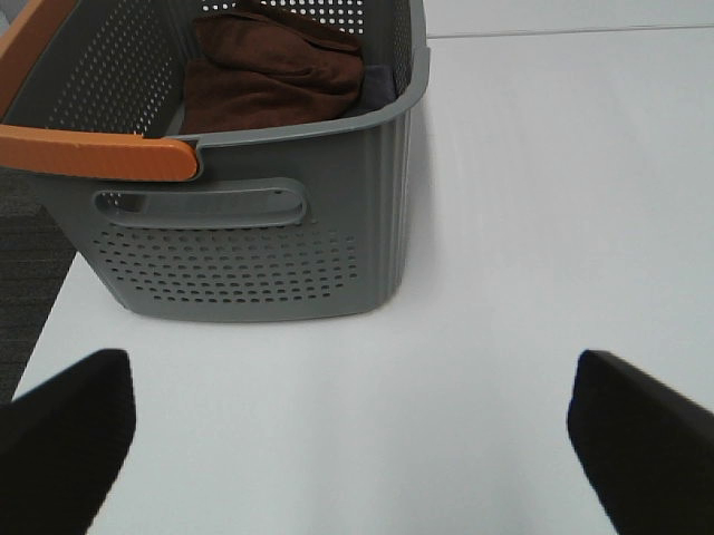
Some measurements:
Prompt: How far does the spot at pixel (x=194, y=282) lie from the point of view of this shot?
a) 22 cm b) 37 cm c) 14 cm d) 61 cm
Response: b

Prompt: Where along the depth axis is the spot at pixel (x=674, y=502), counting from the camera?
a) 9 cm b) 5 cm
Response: a

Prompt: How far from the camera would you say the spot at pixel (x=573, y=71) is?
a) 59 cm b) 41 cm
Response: a

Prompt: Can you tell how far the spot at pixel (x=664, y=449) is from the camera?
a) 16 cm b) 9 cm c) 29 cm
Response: b

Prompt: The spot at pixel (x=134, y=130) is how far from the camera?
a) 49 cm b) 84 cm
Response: a

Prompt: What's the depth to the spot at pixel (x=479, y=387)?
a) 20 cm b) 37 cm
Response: b

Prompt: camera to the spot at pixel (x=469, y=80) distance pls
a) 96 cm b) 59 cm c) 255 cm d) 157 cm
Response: b

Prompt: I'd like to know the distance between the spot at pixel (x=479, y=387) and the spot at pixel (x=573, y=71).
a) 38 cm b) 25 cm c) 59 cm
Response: a

